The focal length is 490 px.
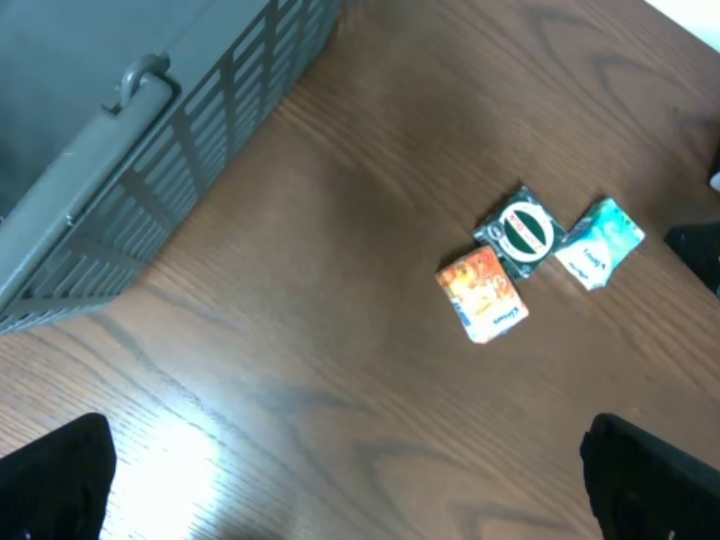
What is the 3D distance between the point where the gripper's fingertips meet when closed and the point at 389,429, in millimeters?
358

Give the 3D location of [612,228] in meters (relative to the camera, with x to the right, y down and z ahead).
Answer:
(0.236, -0.039, 0.462)

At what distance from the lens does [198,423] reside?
0.405m

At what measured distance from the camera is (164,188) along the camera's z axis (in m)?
0.288

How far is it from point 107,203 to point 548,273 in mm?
399

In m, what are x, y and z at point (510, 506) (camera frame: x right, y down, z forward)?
(0.137, 0.216, 0.447)

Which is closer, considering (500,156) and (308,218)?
(308,218)

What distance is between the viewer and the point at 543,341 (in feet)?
1.548

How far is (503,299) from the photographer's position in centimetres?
43.4

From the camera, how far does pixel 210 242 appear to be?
0.425 meters

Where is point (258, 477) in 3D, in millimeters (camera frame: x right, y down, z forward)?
(-86, 176, 409)

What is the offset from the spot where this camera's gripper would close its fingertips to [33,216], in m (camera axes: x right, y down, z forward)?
(-0.112, -0.053, 0.072)

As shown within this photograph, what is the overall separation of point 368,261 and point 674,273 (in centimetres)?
32.0

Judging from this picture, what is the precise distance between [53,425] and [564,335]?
46.1 centimetres

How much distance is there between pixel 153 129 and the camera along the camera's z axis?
0.637ft

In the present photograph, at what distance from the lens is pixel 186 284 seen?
417 mm

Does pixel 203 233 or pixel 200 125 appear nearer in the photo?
pixel 200 125

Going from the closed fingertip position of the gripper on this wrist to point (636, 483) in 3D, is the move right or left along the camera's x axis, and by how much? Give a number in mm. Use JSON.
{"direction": "right", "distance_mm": 48}

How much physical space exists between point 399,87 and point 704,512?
0.461 metres

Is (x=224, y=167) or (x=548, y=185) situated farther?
(x=548, y=185)

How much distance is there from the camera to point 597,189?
0.502 m

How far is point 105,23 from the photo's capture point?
427mm

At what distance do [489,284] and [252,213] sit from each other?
219 mm

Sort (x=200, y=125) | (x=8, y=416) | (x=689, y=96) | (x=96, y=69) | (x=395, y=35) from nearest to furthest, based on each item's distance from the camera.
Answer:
(x=200, y=125)
(x=8, y=416)
(x=96, y=69)
(x=395, y=35)
(x=689, y=96)

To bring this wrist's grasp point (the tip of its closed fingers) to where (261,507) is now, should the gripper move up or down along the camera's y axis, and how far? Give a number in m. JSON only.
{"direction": "down", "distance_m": 0.167}

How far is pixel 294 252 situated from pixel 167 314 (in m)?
0.122

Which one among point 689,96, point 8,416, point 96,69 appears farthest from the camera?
point 689,96
